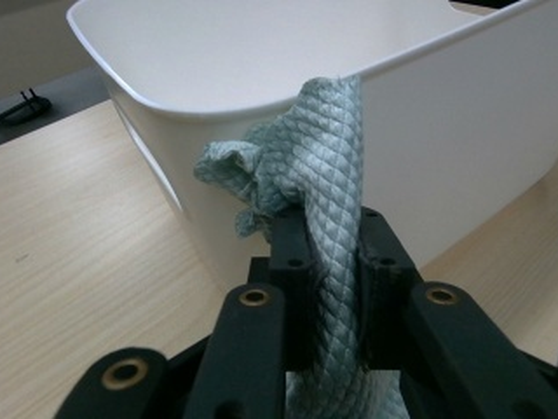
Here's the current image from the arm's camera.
how far away is the point at (550, 116) from the camera in this shot
In inches, please. Answer: 8.4
What is the distance between the camera and the teal quilted cloth located at (321, 166) (inches)? Answer: 3.6
camera to the point at (353, 308) distance pls
In inches, please. Answer: 3.3
Tell me how far into the scene the point at (262, 149) sits, measured from the camera. In inches, please. Answer: 3.8
